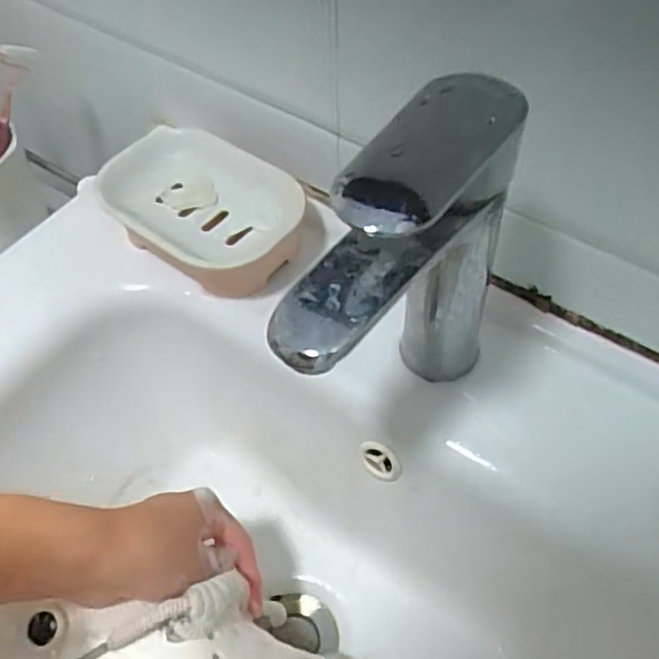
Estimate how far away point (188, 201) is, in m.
0.454
